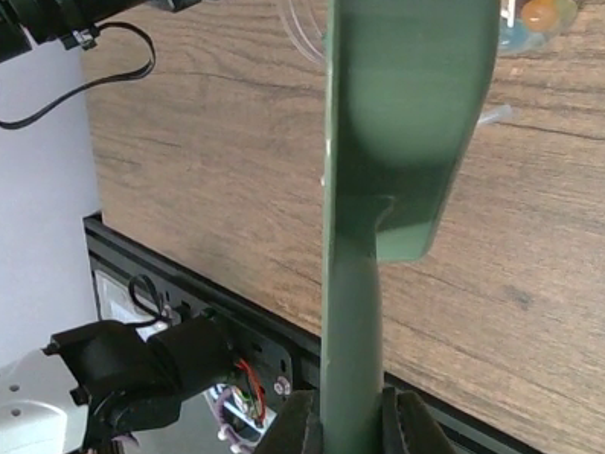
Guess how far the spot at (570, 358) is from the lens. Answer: Looks like 29.4 centimeters.
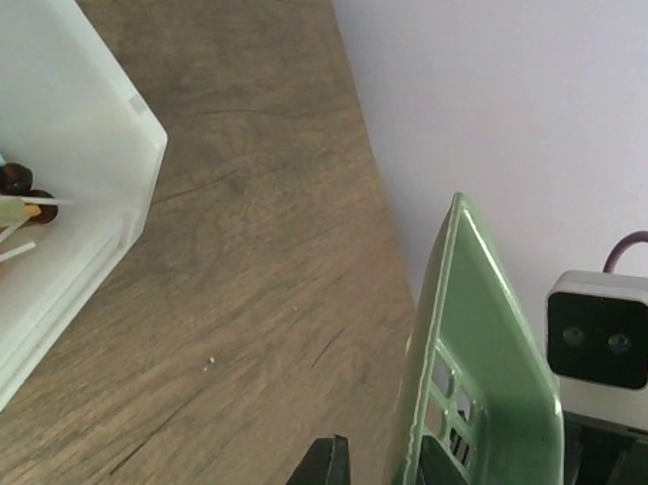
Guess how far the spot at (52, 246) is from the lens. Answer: Looks like 23.8 centimeters.
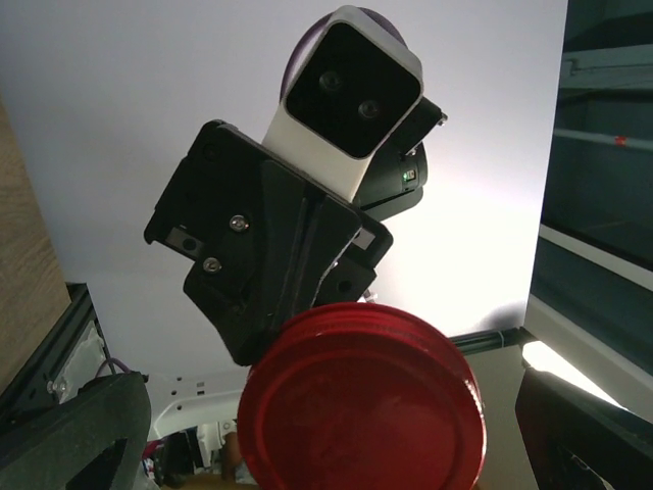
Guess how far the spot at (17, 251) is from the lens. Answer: Looks like 52.0 centimeters.
